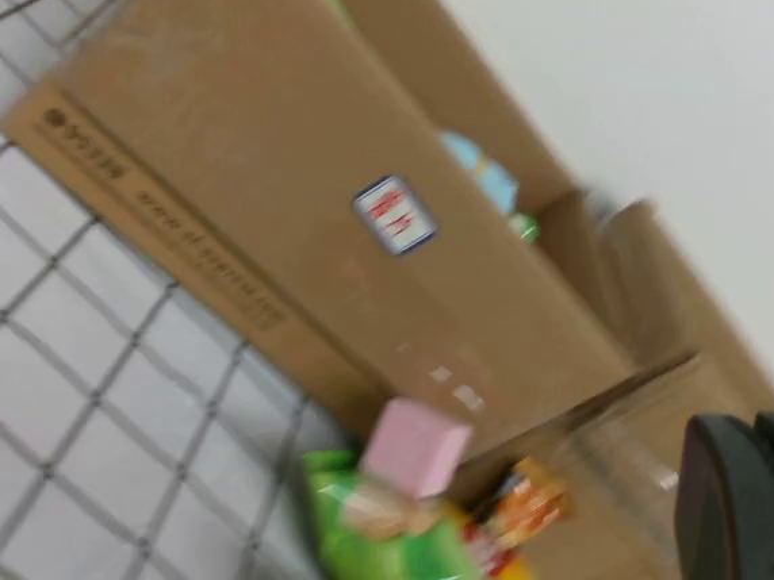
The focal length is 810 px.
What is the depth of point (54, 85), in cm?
34.4
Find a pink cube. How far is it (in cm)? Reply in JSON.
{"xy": [416, 445], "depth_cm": 40.3}
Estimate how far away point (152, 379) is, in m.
0.369
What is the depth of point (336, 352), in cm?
43.1
